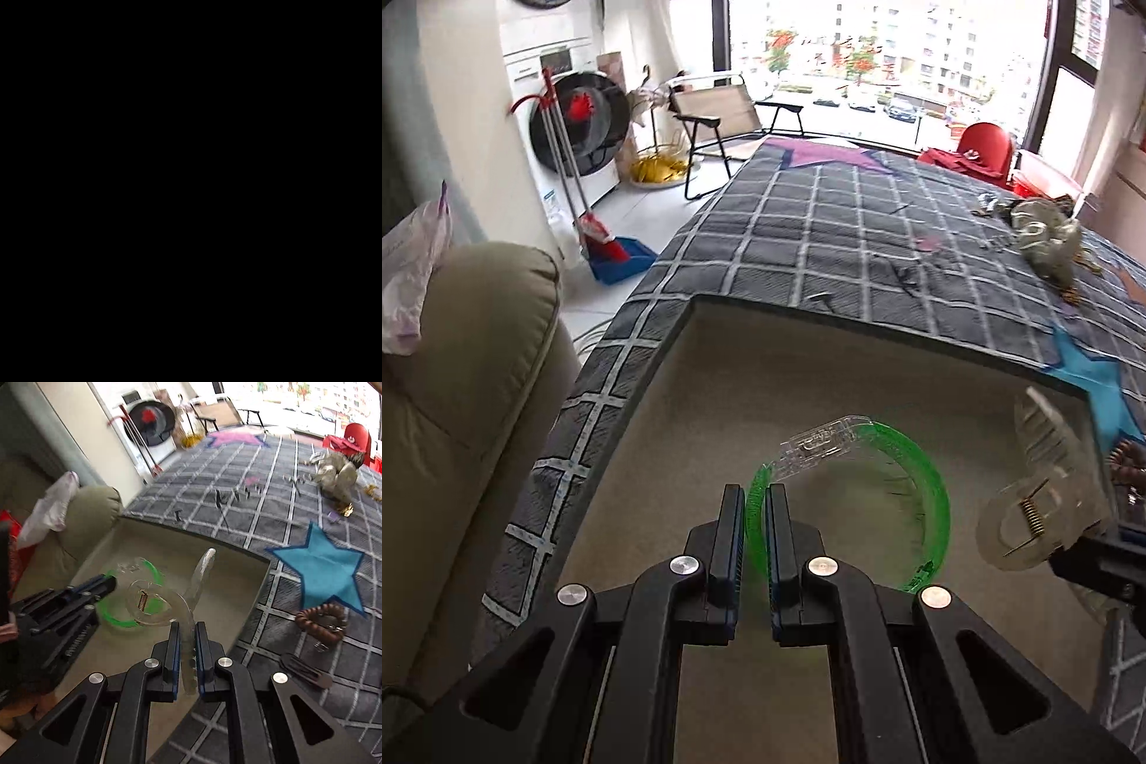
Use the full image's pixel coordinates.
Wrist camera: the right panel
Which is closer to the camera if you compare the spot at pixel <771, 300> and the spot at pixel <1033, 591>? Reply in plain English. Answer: The spot at pixel <1033, 591> is nearer.
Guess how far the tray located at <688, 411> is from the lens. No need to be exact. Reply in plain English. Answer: About 14 centimetres from the camera.
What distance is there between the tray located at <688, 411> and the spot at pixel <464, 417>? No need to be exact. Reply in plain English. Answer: About 31 centimetres, straight-line.
